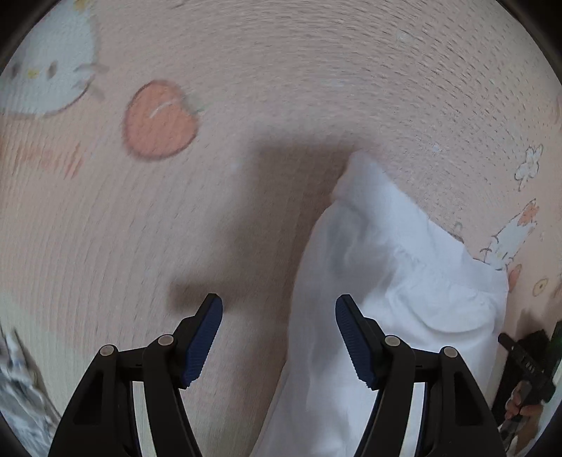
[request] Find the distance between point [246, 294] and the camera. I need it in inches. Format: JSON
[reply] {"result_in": 5.1}
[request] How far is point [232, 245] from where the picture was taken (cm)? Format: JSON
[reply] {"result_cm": 13.3}
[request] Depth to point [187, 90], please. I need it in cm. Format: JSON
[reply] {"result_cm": 13.9}
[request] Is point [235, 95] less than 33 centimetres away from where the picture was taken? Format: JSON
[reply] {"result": true}
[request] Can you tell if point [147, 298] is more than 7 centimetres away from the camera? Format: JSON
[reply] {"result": true}
